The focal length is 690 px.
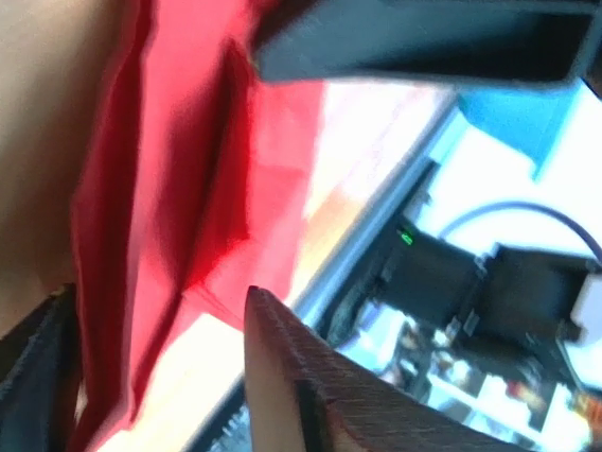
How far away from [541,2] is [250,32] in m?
0.07

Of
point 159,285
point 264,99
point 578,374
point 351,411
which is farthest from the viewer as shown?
point 578,374

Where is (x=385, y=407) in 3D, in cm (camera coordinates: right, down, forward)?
(0.9, 2.2, 8.6)

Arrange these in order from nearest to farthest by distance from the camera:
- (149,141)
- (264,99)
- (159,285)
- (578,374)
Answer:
(149,141), (159,285), (264,99), (578,374)

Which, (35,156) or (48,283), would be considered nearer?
(35,156)

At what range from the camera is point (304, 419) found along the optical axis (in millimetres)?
82

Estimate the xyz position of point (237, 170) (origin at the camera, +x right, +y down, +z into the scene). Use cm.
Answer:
(-1.7, -1.5, 18.1)

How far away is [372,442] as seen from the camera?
7.0 centimetres

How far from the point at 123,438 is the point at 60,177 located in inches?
5.17

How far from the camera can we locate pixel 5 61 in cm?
10.7

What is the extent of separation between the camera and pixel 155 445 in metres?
0.27

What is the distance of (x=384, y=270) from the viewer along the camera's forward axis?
20.32 inches

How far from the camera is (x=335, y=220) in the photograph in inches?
15.46

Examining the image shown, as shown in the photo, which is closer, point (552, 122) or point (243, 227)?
point (243, 227)

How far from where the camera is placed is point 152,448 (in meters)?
0.27

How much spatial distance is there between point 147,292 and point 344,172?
0.20 metres

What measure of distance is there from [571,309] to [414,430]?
1.353 ft

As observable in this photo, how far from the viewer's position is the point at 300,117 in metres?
0.22

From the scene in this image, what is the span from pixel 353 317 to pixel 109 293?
0.37 metres

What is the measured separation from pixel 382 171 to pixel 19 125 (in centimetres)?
35.1

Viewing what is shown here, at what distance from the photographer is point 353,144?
351 millimetres

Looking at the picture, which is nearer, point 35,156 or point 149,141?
point 35,156

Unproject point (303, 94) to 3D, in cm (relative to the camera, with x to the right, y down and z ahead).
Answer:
(0.0, -4.1, 21.8)
